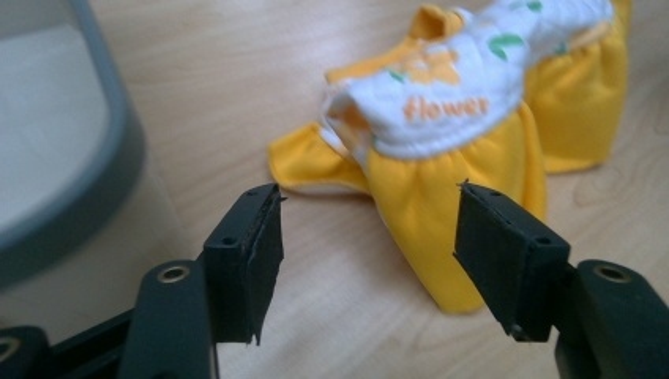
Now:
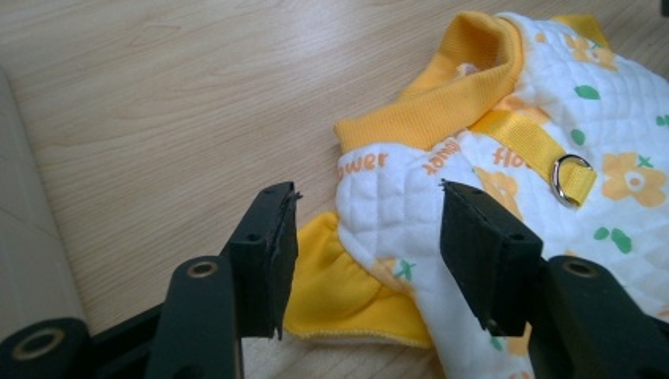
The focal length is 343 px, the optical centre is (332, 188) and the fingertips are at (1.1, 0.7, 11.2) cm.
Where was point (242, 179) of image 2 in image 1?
[264, 109]
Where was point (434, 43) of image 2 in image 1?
[407, 30]
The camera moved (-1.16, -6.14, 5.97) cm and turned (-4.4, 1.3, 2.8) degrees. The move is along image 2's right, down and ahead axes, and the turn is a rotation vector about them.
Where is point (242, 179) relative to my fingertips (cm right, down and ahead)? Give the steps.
In image 1: (264, 109)
Lens distortion: small
With the camera's turn undone = (264, 109) rotated by (4.4, -1.3, -2.8) degrees = (250, 84)
Parallax in y = 84 - 179 = -95 px
Pixels from centre = 84 - 188 = -104 px
Depth = (focal length * move down - pixels from centre * move ahead) / parallax = (343 * (-6.14) - (-104) * 5.97) / (-95) = (-2106.02 - (-620.88)) / (-95) = -1485.14 / (-95) = 15.6 cm
Right of the camera = (x - centre x) * depth / focal length = (242 - 332) * 15.6 / 343 = -4.1 cm
Down from the camera = (y - centre y) * depth / focal length = (179 - 188) * 15.6 / 343 = -0.4 cm
From the fingertips = (right, down, depth) - fingertips = (-4.1, -0.4, 15.6) - (1.1, 0.7, 11.2) = (-5.2, -1.1, 4.4) cm
Between the fingers? no
